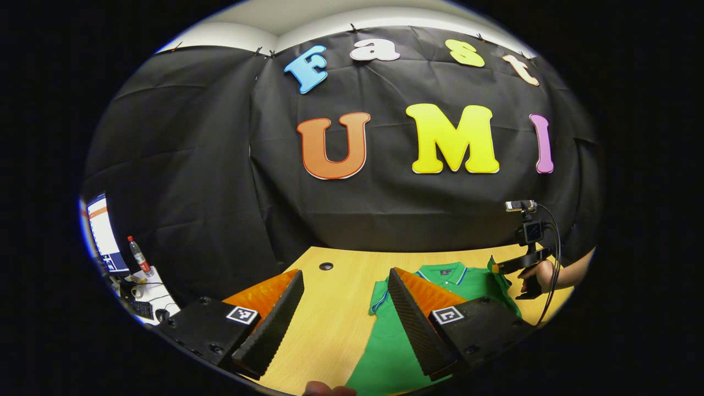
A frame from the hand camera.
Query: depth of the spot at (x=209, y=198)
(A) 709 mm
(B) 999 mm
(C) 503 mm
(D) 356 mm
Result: (C) 503 mm
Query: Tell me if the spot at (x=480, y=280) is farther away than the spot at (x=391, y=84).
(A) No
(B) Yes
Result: (A) No
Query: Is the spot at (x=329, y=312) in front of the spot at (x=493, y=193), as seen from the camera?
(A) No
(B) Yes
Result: (B) Yes
